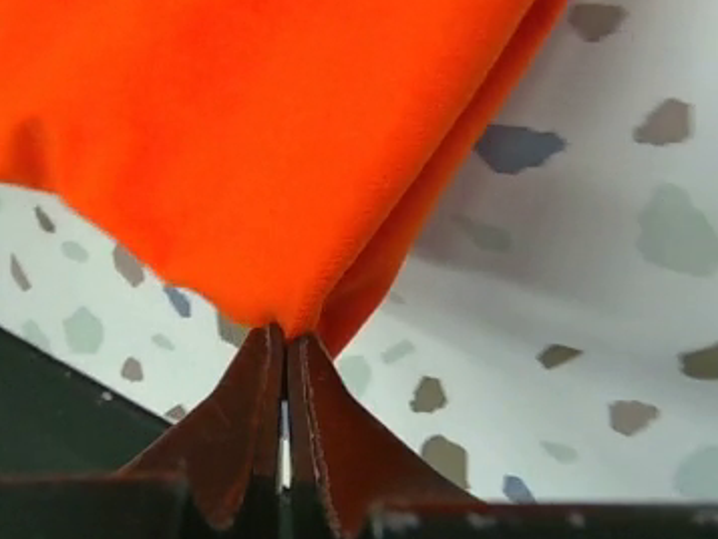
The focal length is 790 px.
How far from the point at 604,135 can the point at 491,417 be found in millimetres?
75

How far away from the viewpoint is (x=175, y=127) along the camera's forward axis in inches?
7.52

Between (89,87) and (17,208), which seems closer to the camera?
(89,87)

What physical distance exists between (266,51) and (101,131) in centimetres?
5.1

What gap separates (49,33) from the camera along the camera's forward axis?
0.197 metres

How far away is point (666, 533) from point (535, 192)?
144mm

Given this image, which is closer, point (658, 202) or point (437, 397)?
point (658, 202)

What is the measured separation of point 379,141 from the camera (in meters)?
0.162

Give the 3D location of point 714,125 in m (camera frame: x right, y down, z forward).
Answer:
(0.066, -0.027, 0.152)

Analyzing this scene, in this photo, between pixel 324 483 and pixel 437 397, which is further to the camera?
pixel 437 397

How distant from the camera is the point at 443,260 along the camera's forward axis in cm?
18.9

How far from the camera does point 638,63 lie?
0.507 feet

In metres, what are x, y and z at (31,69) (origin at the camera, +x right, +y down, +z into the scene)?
(-0.086, -0.053, 0.200)

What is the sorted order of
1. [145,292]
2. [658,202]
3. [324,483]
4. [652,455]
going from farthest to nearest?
1. [145,292]
2. [652,455]
3. [658,202]
4. [324,483]

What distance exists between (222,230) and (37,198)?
0.093 m

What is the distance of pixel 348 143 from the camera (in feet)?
0.545

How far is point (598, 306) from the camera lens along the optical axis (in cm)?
17.6

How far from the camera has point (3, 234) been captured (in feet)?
0.859

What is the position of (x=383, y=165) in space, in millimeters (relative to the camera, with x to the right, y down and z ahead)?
(5, -21, 161)

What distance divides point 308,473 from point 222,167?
0.384 feet

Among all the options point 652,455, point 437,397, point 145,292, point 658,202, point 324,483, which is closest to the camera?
point 324,483

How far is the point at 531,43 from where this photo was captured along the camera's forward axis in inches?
6.22

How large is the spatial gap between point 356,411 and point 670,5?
10.0cm
